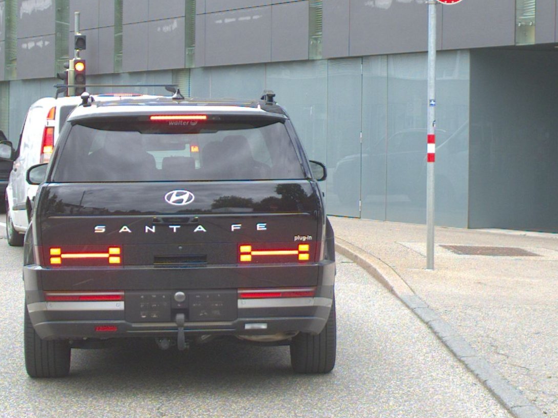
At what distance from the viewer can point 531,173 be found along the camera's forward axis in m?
27.5

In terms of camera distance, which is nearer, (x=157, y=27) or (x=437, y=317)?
(x=437, y=317)

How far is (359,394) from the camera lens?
10327mm

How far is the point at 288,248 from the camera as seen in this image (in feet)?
32.3

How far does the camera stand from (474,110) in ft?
89.8

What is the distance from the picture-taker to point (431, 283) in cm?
1656

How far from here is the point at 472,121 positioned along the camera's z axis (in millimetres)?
27414

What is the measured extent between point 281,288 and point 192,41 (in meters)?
27.3

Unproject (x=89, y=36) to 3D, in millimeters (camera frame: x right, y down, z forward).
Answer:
(-4417, -4010, 40956)

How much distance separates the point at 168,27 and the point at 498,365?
1073 inches

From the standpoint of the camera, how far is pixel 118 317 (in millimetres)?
9751

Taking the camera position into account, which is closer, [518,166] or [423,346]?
[423,346]

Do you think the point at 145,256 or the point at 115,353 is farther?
the point at 115,353

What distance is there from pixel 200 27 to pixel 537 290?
21.2 m

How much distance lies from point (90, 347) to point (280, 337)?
1.32 meters

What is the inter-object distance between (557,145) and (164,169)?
54.9 feet

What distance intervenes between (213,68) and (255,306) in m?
26.6

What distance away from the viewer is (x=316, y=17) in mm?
31668

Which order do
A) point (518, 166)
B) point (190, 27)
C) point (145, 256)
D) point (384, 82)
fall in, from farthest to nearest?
point (190, 27)
point (384, 82)
point (518, 166)
point (145, 256)

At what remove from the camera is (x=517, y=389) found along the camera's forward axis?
10.3 meters

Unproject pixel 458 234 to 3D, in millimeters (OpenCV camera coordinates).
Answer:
(2466, 348, 24246)

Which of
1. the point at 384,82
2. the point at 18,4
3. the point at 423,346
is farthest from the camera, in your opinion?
the point at 18,4

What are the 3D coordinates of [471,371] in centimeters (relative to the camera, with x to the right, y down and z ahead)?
(123, 103, 1129)
